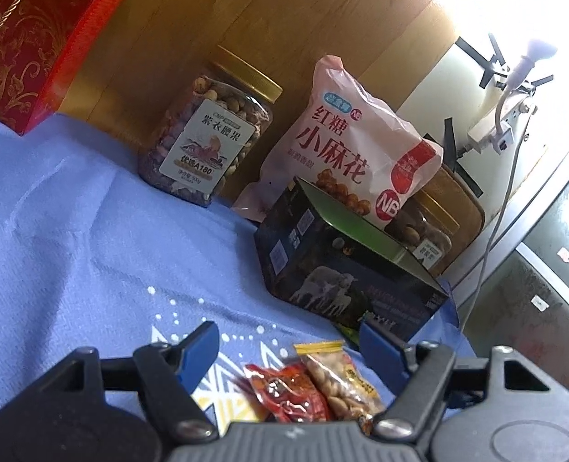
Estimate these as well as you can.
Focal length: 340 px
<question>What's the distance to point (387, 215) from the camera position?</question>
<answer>Approximately 43.7 cm</answer>
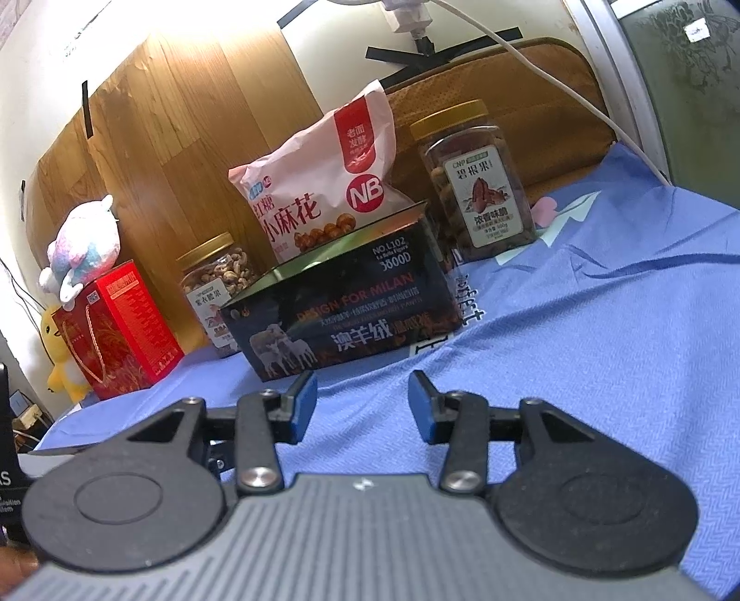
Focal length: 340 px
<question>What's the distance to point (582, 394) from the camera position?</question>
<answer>Approximately 13.7 cm</answer>
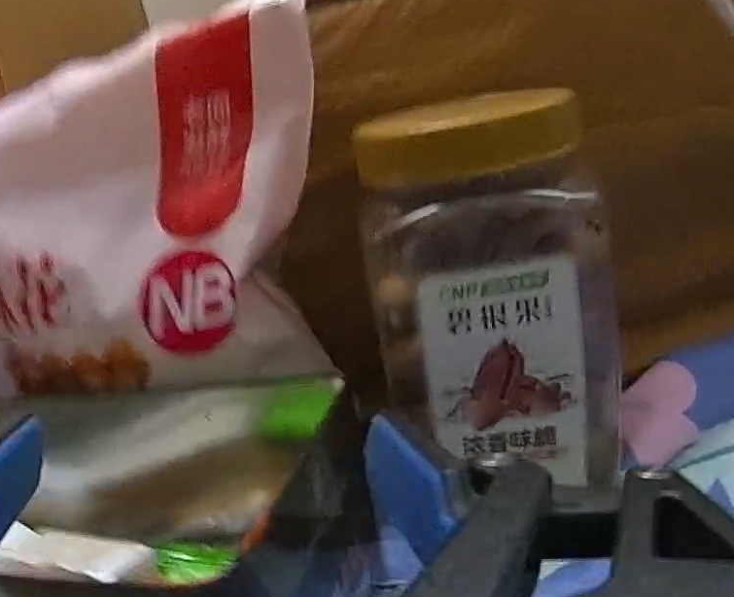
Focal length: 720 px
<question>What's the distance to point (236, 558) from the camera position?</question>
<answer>Approximately 15.0 cm</answer>
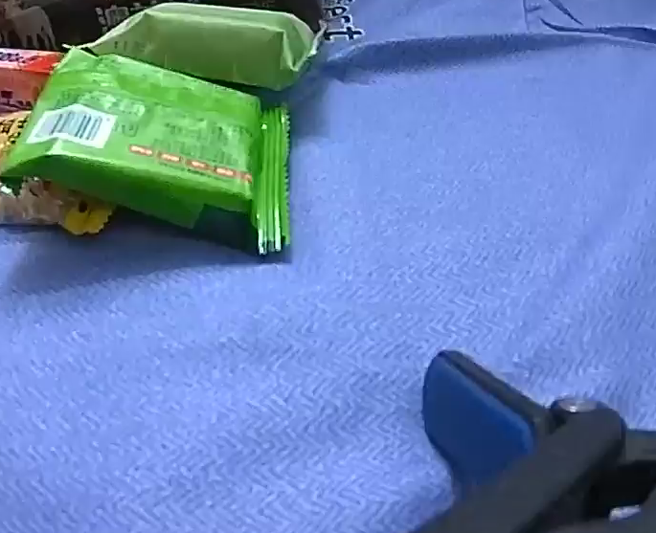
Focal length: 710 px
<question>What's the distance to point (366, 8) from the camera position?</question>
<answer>Approximately 32.9 cm</answer>
